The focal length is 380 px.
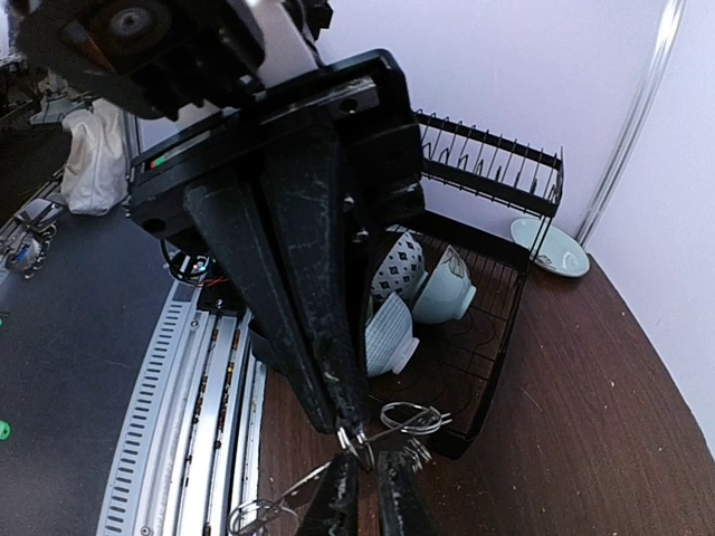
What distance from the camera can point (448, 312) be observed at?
0.483 m

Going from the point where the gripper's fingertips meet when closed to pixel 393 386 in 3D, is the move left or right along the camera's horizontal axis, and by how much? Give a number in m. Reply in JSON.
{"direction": "right", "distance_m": 0.036}

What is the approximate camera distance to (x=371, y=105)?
112 mm

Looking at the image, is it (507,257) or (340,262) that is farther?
(507,257)

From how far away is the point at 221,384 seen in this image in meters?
0.412

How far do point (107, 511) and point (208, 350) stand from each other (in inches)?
9.33

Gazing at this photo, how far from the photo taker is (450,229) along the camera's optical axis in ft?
2.237

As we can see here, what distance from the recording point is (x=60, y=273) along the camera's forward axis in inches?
18.95

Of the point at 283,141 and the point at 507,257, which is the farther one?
the point at 507,257

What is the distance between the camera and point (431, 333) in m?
0.512

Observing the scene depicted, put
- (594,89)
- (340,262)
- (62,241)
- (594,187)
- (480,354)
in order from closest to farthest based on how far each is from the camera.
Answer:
(340,262) → (480,354) → (62,241) → (594,89) → (594,187)

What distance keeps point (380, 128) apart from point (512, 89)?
2.105 feet

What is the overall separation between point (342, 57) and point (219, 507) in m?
0.661

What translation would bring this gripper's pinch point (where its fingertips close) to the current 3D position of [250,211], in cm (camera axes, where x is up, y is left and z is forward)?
(6.9, 3.1, 0.6)

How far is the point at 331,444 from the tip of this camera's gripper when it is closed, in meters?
0.324

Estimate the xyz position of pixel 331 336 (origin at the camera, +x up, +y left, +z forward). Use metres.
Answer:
(-0.018, 0.008, 0.092)

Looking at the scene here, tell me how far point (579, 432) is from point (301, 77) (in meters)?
0.530

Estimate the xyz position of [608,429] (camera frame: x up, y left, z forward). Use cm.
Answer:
(-23.6, -35.3, 42.9)

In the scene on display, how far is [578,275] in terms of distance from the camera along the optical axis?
0.684 metres

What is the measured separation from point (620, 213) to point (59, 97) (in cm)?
161.0

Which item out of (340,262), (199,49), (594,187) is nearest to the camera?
(199,49)

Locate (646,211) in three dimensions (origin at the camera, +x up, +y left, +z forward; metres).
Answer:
(0.111, -0.592, 0.631)

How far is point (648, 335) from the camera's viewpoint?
59.7 cm

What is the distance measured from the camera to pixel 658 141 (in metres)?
0.592

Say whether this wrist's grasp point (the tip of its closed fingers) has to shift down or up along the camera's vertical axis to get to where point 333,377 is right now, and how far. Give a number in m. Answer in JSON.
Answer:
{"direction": "up", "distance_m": 0.027}

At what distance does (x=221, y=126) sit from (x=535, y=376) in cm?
52.7

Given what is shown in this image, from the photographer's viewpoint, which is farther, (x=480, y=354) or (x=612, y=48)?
(x=612, y=48)
